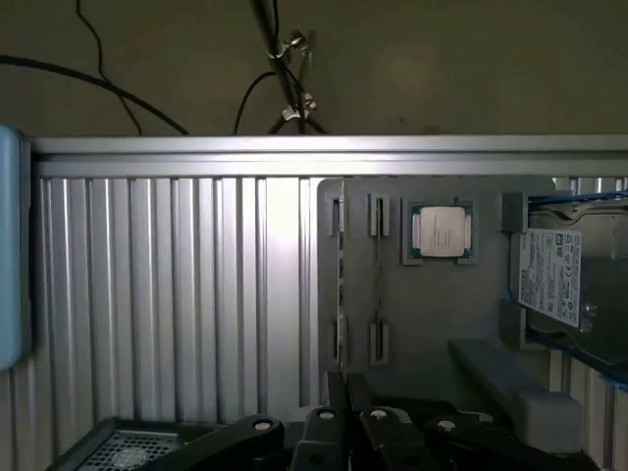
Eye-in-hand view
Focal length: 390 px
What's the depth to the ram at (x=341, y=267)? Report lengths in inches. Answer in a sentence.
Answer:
The camera is separated from the ram at (x=341, y=267) by 13.4 inches.
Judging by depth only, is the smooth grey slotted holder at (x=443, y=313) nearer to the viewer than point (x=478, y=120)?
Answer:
yes
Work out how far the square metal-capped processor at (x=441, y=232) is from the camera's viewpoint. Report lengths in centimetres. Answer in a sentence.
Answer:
The z-distance from the camera to the square metal-capped processor at (x=441, y=232) is 32.4 centimetres.
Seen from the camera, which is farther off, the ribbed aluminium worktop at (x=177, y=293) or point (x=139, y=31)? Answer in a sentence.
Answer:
Comparing point (x=139, y=31) and the ribbed aluminium worktop at (x=177, y=293), the more distant object is point (x=139, y=31).
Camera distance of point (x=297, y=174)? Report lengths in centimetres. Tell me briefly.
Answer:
From the lens, point (x=297, y=174) is about 34.8 centimetres away.
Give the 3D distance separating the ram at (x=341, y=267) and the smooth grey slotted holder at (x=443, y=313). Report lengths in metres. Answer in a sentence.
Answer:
Going straight from the ram at (x=341, y=267) to the smooth grey slotted holder at (x=443, y=313) covers 0.098 metres.
